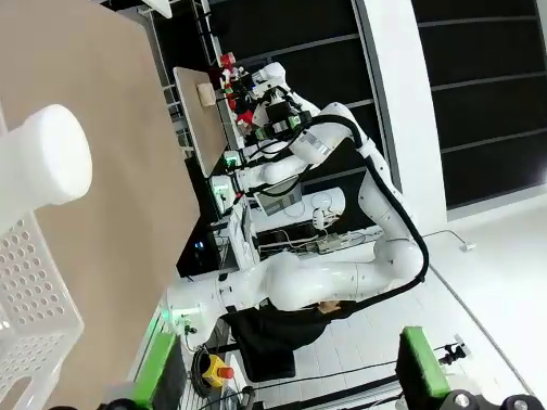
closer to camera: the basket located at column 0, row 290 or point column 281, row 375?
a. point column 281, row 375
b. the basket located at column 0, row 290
b.
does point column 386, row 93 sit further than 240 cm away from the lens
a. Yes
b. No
a.
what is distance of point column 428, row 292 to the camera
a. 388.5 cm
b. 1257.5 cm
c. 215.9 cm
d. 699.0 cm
a.
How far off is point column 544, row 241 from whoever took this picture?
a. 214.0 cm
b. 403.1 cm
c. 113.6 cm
b.
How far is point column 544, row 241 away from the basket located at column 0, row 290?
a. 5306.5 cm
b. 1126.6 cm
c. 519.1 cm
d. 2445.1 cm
c.
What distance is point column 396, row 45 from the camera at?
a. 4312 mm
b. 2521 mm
a.
